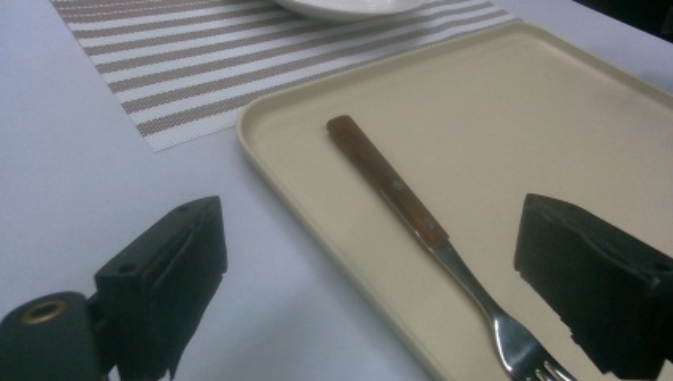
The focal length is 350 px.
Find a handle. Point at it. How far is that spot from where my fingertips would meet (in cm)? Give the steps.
Where the fingertips would meet: at (366, 213), depth ≈ 11.4 cm
Handle: at (349, 137), depth ≈ 20.5 cm
Ahead = object depth - fingertip depth = 20.5 - 11.4 = 9.1 cm
Right of the fingertips ≈ -0.2 cm
Down from the fingertips ≈ -3.9 cm
Distance = √(ahead² + right² + down²) = √(9.1² + (-0.2)² + (-3.9)²) = 9.9 cm
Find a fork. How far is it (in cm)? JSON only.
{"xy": [529, 362], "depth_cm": 14.5}
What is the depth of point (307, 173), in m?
0.195
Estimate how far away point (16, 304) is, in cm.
13.0
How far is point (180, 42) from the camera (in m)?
0.259
